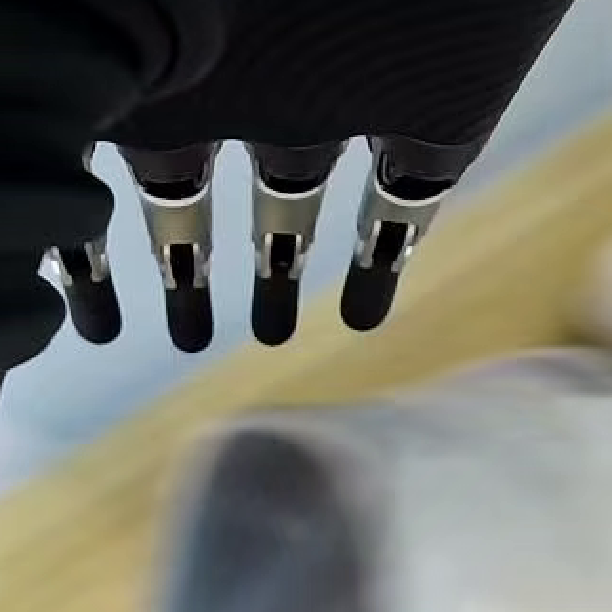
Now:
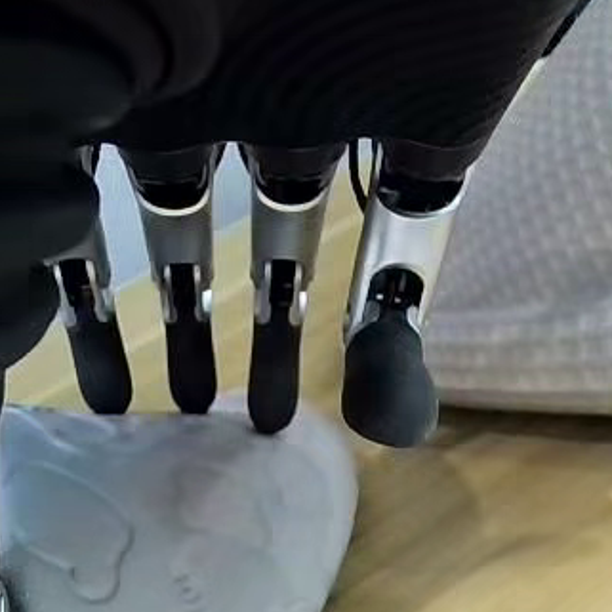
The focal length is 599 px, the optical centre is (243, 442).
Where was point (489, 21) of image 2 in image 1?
on the gripper
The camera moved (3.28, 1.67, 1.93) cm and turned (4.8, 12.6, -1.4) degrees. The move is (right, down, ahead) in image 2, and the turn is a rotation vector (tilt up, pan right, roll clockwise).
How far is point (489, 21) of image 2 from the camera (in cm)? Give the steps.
Same point in image 1: it moves with the camera, so can't triangulate
Estimated depth: about 6.3 cm
